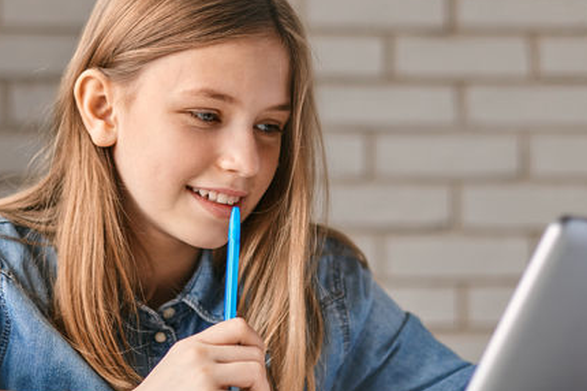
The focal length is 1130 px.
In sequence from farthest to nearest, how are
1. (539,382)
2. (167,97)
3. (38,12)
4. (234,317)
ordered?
1. (38,12)
2. (167,97)
3. (234,317)
4. (539,382)

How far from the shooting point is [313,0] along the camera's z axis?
2.12m

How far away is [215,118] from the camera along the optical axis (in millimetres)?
1353

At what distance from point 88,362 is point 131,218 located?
0.22 meters

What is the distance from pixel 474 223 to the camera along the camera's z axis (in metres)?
2.14

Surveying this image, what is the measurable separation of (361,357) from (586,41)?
920mm

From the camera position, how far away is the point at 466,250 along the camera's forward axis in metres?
2.13

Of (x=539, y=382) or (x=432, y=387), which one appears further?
(x=432, y=387)

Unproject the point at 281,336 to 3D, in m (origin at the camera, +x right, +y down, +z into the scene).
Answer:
(-0.01, 0.18, 1.43)

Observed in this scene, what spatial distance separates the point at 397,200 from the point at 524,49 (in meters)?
0.38

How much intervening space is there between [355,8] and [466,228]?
463mm

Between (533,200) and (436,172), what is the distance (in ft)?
0.63

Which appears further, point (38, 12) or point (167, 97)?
point (38, 12)

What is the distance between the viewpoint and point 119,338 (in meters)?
1.41

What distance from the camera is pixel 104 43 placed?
1460 millimetres

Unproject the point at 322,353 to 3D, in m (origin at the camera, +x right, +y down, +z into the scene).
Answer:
(0.04, 0.21, 1.50)

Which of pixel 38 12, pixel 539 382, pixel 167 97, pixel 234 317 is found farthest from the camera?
pixel 38 12

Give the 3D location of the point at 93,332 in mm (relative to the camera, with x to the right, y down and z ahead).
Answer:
(-238, 163, 1343)

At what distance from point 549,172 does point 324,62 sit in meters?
0.48

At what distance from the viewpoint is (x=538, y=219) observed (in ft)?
7.06

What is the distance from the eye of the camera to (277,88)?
1.39 metres

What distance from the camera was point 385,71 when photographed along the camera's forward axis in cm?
213

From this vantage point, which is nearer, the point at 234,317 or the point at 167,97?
the point at 234,317
